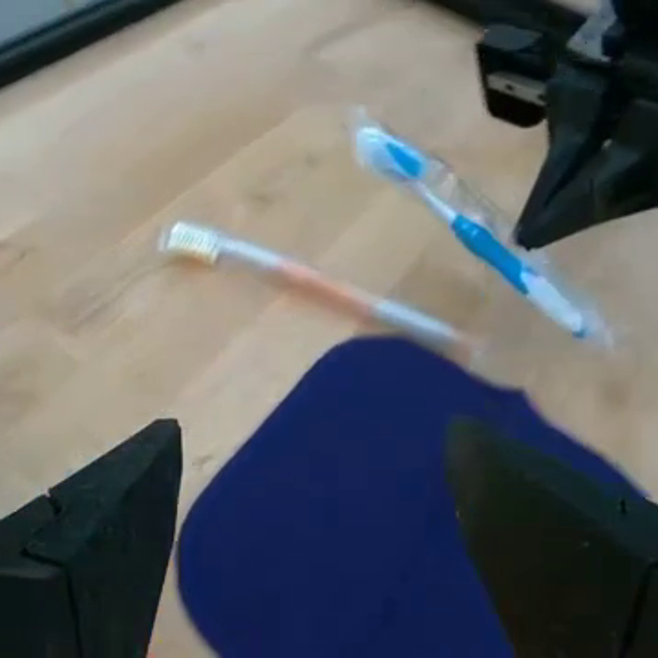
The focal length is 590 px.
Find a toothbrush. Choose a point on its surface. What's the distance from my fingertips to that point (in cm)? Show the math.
Where the fingertips would meet: at (310, 438), depth ~ 11.0 cm
Toothbrush: at (191, 240), depth ~ 35.0 cm
Forward = object depth - fingertip depth = 35.0 - 11.0 = 24.0 cm
Right of the fingertips ~ -4.8 cm
Down from the fingertips ~ -7.5 cm
Distance = sqrt(forward**2 + right**2 + down**2) = sqrt(24.0**2 + (-4.8)**2 + (-7.5)**2) = 25.6 cm
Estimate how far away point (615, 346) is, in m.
0.344
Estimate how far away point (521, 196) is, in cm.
41.0
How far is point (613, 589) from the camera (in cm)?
6.3
